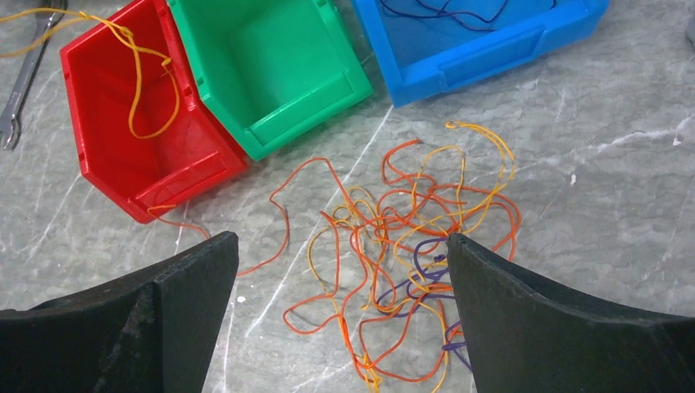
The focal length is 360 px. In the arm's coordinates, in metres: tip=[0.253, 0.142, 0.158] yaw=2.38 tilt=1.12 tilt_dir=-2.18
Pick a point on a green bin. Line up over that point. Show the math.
Green bin: at (279, 73)
Spot straight below the gripper: (401, 258)
Offset right in the picture ≈ -0.116 m
Offset up in the picture ≈ 0.182 m
Picture right, in the arm's axes = (cos(yaw), sin(yaw)) = (cos(2.38), sin(2.38)) = (-0.724, 0.690)
Picture up, in the arm's axes = (-sin(yaw), cos(yaw)) = (-0.690, -0.724)
Move = offset right × picture right + offset up × picture up = -0.116 × (-0.724, 0.690) + 0.182 × (-0.690, -0.724) = (-0.042, -0.212) m
Goal = tip + move = (0.253, 0.142) + (-0.042, -0.212) = (0.211, -0.070) m
Distance to move = √((-0.042)² + (-0.212)²) = 0.216 m
Lined up before the move (within 0.02 m)? 0.216 ≥ 0.02, so no
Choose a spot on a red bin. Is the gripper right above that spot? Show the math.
Red bin: at (201, 160)
Spot straight below the gripper: (401, 258)
Offset right in the picture ≈ -0.164 m
Offset up in the picture ≈ 0.083 m
Picture right, in the arm's axes = (cos(yaw), sin(yaw)) = (cos(2.38), sin(2.38)) = (-0.724, 0.690)
Picture up, in the arm's axes = (-sin(yaw), cos(yaw)) = (-0.690, -0.724)
Move = offset right × picture right + offset up × picture up = -0.164 × (-0.724, 0.690) + 0.083 × (-0.690, -0.724) = (0.061, -0.173) m
Goal = tip + move = (0.253, 0.142) + (0.061, -0.173) = (0.314, -0.031) m
Distance to move = √(0.061² + (-0.173)²) = 0.183 m
Lined up (within 0.02 m)? 0.183 ≥ 0.02, so no
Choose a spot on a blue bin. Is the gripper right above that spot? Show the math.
Blue bin: at (438, 56)
Spot straight below the gripper: (401, 258)
Offset right in the picture ≈ 0.040 m
Offset up in the picture ≈ 0.139 m
Picture right, in the arm's axes = (cos(yaw), sin(yaw)) = (cos(2.38), sin(2.38)) = (-0.724, 0.690)
Picture up, in the arm's axes = (-sin(yaw), cos(yaw)) = (-0.690, -0.724)
Move = offset right × picture right + offset up × picture up = 0.040 × (-0.724, 0.690) + 0.139 × (-0.690, -0.724) = (-0.125, -0.073) m
Goal = tip + move = (0.253, 0.142) + (-0.125, -0.073) = (0.128, 0.069) m
Distance to move = √((-0.125)² + (-0.073)²) = 0.145 m
Lined up (within 0.02 m)? 0.145 ≥ 0.02, so no
